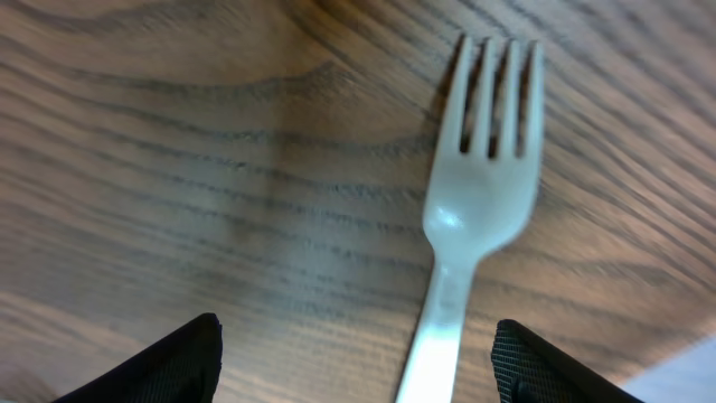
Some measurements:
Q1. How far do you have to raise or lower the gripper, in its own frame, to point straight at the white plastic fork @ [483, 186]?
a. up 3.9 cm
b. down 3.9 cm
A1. a

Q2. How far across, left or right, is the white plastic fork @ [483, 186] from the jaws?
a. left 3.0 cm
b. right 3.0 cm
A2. b

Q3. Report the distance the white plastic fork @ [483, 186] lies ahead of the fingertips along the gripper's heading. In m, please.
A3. 0.006 m.

